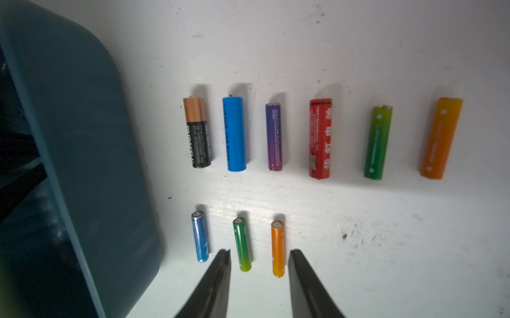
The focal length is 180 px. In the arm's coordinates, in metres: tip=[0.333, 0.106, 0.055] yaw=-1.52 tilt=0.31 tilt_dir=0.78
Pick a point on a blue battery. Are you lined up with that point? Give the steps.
Blue battery: at (232, 103)
Where the gripper would land: (269, 211)
Error right in the image ≈ -0.024 m
Error up in the image ≈ 0.077 m
Image right, in the arm's axes = (cos(yaw), sin(yaw)) = (cos(-1.52), sin(-1.52)) = (0.051, -0.999)
Image up, in the arm's axes = (-sin(yaw), cos(yaw)) = (0.999, 0.051)
Move = error right × image right + error up × image up = -0.024 × (0.051, -0.999) + 0.077 × (0.999, 0.051) = (0.076, 0.028) m
New position = tip + move = (0.333, 0.106) + (0.076, 0.028) = (0.409, 0.134) m
Length of the move = √(0.076² + 0.028²) = 0.081 m
Lined up (within 0.02 m)? 0.081 ≥ 0.02, so no
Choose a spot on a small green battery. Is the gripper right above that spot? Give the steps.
Small green battery: at (381, 111)
Where the gripper would land: (269, 211)
Error right in the image ≈ 0.065 m
Error up in the image ≈ 0.073 m
Image right, in the arm's axes = (cos(yaw), sin(yaw)) = (cos(-1.52), sin(-1.52)) = (0.051, -0.999)
Image up, in the arm's axes = (-sin(yaw), cos(yaw)) = (0.999, 0.051)
Move = error right × image right + error up × image up = 0.065 × (0.051, -0.999) + 0.073 × (0.999, 0.051) = (0.076, -0.061) m
New position = tip + move = (0.333, 0.106) + (0.076, -0.061) = (0.409, 0.045) m
Length of the move = √(0.076² + (-0.061)²) = 0.097 m
Lined up (within 0.02 m)? 0.097 ≥ 0.02, so no
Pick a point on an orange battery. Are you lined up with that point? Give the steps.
Orange battery: at (449, 106)
Where the gripper would land: (269, 211)
Error right in the image ≈ 0.098 m
Error up in the image ≈ 0.076 m
Image right, in the arm's axes = (cos(yaw), sin(yaw)) = (cos(-1.52), sin(-1.52)) = (0.051, -0.999)
Image up, in the arm's axes = (-sin(yaw), cos(yaw)) = (0.999, 0.051)
Move = error right × image right + error up × image up = 0.098 × (0.051, -0.999) + 0.076 × (0.999, 0.051) = (0.081, -0.094) m
New position = tip + move = (0.333, 0.106) + (0.081, -0.094) = (0.414, 0.012) m
Length of the move = √(0.081² + (-0.094)²) = 0.124 m
Lined up (within 0.02 m)? 0.124 ≥ 0.02, so no
